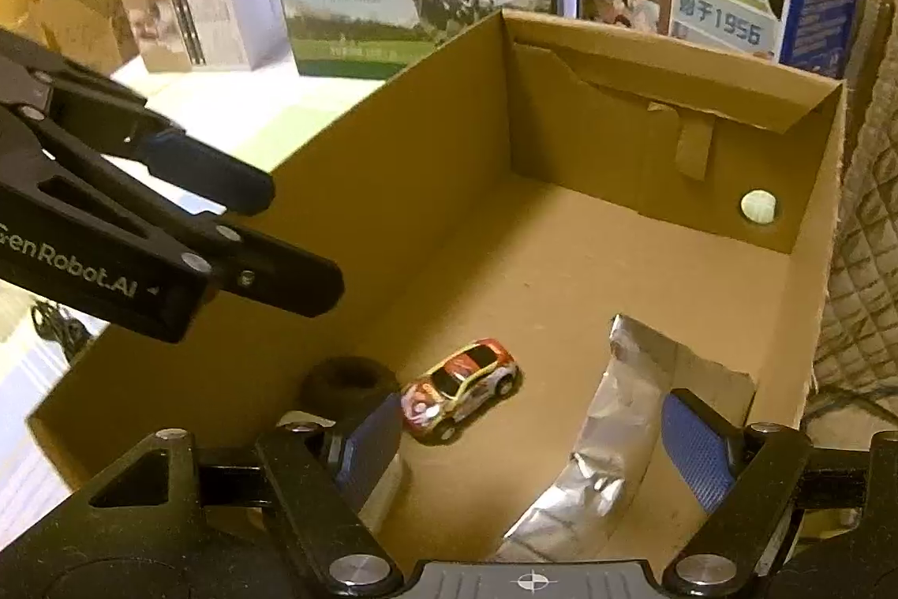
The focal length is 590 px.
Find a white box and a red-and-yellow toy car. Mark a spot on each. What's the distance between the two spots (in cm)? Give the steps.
White box: at (202, 5), depth ≈ 52.7 cm
Red-and-yellow toy car: at (483, 372), depth ≈ 28.7 cm
Offset across the image ≈ 47.0 cm
Depth offset = 52.7 - 28.7 = 24.0 cm
Straight-line distance = √(offset across the image² + depth offset²) = √(47.0² + 24.0²) = 52.8 cm
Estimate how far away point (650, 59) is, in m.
0.315
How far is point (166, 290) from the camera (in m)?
0.101
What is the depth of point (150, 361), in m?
0.188
